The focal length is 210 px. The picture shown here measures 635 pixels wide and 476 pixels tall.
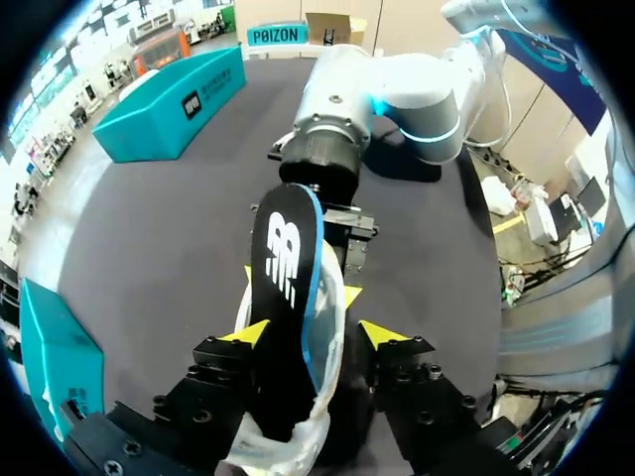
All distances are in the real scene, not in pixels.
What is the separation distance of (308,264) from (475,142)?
2.467 metres

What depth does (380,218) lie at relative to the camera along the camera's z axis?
294mm

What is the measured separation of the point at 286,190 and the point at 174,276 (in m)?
0.232

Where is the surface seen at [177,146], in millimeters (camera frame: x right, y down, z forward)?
(-284, -197, 326)

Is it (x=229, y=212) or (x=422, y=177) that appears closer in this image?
(x=229, y=212)

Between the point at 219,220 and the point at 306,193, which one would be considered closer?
the point at 306,193

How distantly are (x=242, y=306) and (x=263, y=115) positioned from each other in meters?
0.418

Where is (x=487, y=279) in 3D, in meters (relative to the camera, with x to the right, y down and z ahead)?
(0.283, 0.060, 0.257)

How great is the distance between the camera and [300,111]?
0.212 meters

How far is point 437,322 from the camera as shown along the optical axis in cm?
23.3

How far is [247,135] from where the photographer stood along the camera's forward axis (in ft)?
1.202

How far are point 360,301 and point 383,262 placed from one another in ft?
0.203

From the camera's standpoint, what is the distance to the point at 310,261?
12.4 cm

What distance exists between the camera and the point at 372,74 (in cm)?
20.3

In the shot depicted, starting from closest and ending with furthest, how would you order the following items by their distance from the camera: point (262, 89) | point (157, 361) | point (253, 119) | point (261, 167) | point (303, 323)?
point (303, 323) < point (157, 361) < point (261, 167) < point (253, 119) < point (262, 89)

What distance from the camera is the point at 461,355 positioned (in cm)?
21.0

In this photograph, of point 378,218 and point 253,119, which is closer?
point 378,218

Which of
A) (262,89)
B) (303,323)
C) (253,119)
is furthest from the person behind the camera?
(262,89)

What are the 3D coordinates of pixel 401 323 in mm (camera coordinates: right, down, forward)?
(107, 101, 233)

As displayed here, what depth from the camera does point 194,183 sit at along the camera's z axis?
31.3 centimetres

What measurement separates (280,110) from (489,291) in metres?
0.551

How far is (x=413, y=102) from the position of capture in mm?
182

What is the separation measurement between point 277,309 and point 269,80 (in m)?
0.658
